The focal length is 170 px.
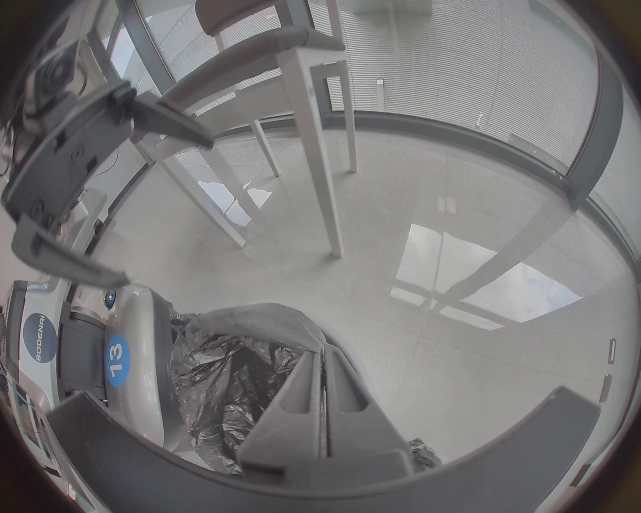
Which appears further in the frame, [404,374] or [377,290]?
[377,290]

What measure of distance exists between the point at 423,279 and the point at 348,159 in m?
0.562

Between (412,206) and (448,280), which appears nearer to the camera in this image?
(448,280)

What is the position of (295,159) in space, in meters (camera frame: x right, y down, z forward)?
(-0.117, -0.466, 0.753)

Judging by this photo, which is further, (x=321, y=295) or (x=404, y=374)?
(x=321, y=295)

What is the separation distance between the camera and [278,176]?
71.0 centimetres

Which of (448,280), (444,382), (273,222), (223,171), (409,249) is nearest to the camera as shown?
(444,382)

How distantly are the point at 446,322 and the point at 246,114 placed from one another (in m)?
0.523

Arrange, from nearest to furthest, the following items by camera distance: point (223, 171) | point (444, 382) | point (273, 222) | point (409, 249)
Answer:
point (444, 382), point (409, 249), point (273, 222), point (223, 171)

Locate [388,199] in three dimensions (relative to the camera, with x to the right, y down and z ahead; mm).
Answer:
(220, -187, 521)

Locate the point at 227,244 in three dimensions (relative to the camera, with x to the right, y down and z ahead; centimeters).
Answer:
(-32.8, -4.7, 57.2)

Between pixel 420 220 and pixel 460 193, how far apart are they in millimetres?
224

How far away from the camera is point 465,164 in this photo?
53.9 centimetres

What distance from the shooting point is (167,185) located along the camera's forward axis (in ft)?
3.624

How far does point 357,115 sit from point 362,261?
0.854 meters

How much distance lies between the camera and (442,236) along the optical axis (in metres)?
0.420

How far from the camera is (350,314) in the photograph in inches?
14.93

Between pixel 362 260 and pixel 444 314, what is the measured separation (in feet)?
0.780

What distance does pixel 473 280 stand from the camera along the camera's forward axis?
0.344 meters

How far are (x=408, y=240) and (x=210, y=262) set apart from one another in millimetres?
643

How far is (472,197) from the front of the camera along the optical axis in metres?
0.459

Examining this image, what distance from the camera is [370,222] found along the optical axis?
19.32 inches

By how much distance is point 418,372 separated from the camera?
0.944 feet
